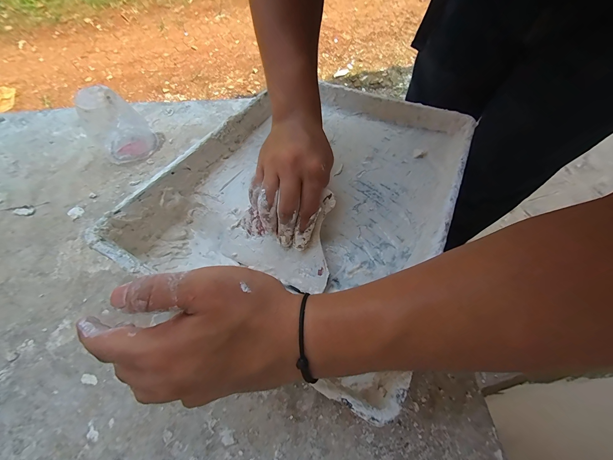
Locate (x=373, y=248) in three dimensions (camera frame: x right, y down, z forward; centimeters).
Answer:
(7.0, 1.9, 27.3)

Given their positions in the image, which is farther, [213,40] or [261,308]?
[213,40]

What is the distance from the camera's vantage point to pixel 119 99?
0.340 m

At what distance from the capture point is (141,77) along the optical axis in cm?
144.0

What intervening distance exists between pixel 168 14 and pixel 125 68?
55.8cm

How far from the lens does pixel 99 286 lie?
28.7cm

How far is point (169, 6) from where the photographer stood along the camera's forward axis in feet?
5.809

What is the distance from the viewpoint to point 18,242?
1.023ft

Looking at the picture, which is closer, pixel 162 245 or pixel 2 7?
pixel 162 245

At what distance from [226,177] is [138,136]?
181 mm

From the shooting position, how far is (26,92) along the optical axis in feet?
4.578

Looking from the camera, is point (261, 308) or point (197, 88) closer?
point (261, 308)

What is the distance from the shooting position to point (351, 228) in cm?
28.7

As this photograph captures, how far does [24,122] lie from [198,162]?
1.131 ft

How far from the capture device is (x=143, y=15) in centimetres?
169.7

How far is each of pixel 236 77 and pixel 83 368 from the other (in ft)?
5.180

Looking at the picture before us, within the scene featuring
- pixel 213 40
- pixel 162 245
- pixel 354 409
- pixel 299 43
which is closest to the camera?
pixel 354 409

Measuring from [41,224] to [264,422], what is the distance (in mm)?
355

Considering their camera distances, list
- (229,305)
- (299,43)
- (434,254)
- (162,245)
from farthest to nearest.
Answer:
(162,245) > (299,43) > (434,254) > (229,305)

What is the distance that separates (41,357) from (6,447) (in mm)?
68

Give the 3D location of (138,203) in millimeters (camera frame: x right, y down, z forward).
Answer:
(-162, -25, 251)

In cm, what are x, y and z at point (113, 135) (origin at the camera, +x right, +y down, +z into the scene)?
(-28.7, -14.1, 38.9)

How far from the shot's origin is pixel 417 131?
359 millimetres
